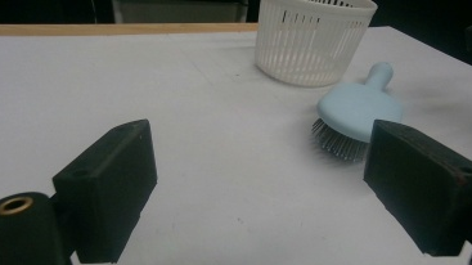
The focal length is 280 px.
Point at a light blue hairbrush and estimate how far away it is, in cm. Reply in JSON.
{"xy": [355, 103], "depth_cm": 24.6}
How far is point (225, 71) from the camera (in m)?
0.34
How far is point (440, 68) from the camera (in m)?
0.50
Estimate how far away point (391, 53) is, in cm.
51.8
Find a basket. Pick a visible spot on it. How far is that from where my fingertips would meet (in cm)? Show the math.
Where the fingertips would meet: at (259, 142), depth: about 10.8 cm
Basket: at (311, 30), depth: about 29.3 cm
Ahead = object depth - fingertip depth = 29.3 - 10.8 = 18.5 cm
Right of the fingertips: about 6.3 cm
Down from the fingertips: about -12.7 cm
Distance = sqrt(ahead^2 + right^2 + down^2) = sqrt(18.5^2 + 6.3^2 + (-12.7)^2) = 23.3 cm
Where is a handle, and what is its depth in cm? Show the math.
Position in the image: (380, 73)
Edges: (369, 71), (390, 79)
Size in the image = sqrt((390 - 369)^2 + (79 - 71)^2) = 22 px
True size: about 2.6 cm
Distance = focal length * true size / size in the image = 280 * 2.6 / 22 = 33.1 cm
